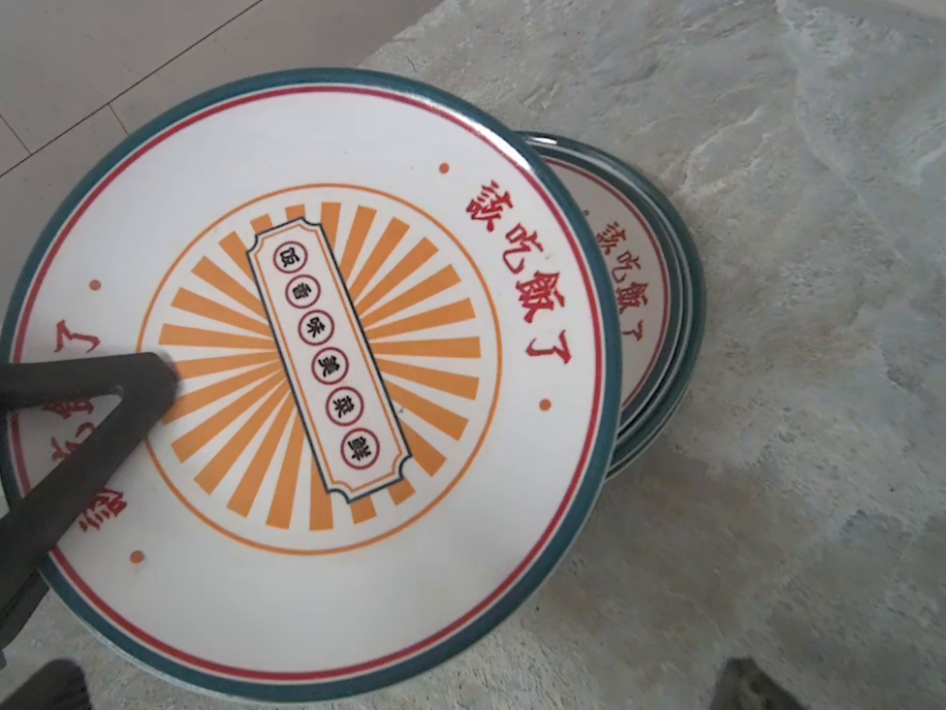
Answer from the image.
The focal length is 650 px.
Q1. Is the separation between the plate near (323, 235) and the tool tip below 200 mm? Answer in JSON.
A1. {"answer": true}

